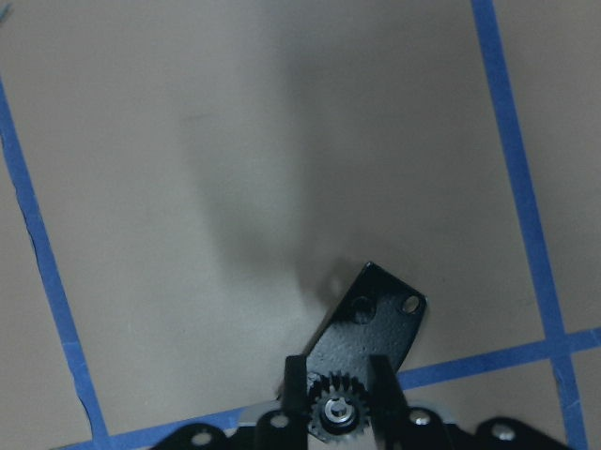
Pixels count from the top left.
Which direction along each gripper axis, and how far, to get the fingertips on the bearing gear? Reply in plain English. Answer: 0.0 cm right, 0.1 cm down and 0.7 cm back to reach the bearing gear.
